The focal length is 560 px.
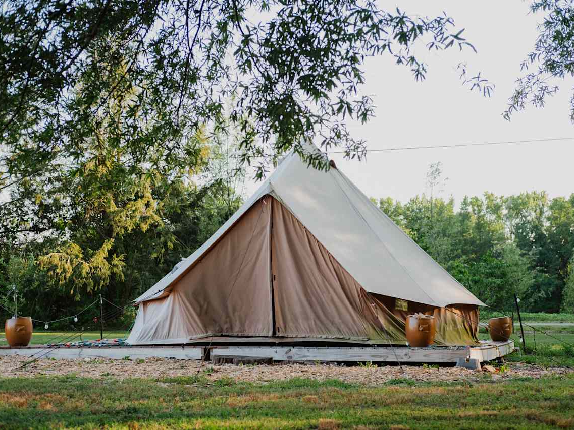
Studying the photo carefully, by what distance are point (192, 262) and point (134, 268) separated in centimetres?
1388

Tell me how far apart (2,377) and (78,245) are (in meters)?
14.4

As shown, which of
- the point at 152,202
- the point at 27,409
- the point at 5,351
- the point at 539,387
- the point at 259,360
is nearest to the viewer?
the point at 27,409

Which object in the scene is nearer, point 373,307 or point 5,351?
point 373,307

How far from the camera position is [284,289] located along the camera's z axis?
7548 millimetres

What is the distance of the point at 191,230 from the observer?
22.5 meters

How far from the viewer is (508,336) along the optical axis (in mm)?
8016

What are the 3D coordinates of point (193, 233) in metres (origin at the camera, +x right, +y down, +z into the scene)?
(-3.80, 0.73, 22.58)

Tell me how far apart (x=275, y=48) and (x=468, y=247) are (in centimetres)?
3649

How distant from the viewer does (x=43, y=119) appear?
4395mm

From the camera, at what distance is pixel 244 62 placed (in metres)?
4.41

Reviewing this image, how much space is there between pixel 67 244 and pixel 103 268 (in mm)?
1568

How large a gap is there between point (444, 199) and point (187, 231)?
17.9 meters

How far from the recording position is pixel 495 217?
4057cm

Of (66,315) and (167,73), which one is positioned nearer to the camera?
(167,73)

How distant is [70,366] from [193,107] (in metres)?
3.81

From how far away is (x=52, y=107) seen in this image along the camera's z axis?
4.35m

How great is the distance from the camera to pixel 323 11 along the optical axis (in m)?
4.13

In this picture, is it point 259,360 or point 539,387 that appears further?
point 259,360

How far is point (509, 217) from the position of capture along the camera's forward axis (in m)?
39.9

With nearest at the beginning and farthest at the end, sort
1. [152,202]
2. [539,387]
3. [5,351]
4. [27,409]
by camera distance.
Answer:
[27,409] < [539,387] < [5,351] < [152,202]

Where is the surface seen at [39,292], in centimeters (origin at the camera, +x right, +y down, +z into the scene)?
(-907, 283, 2049)

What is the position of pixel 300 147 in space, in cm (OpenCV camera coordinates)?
(10, -52, 431)
